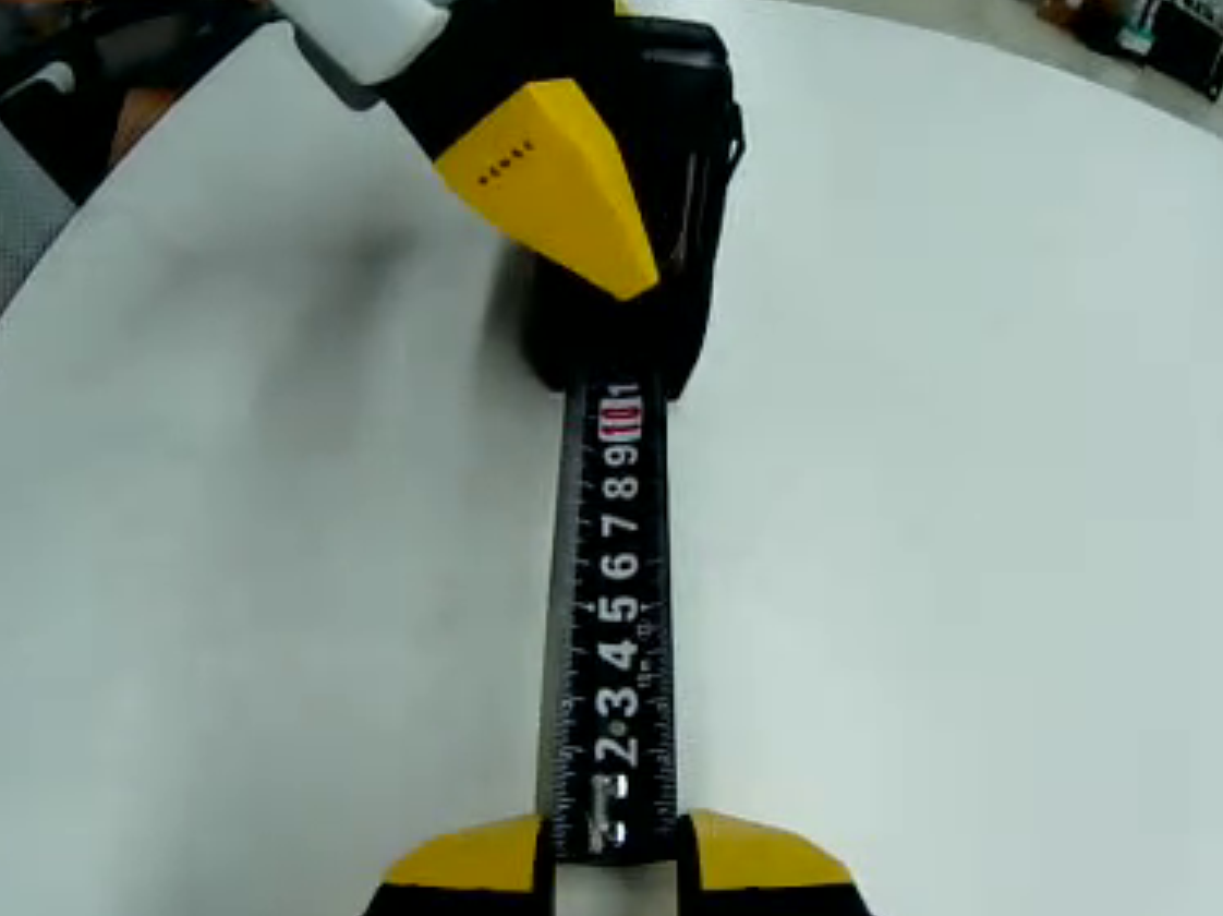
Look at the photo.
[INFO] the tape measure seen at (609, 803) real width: 0.023 m
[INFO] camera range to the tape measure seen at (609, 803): 0.115 m
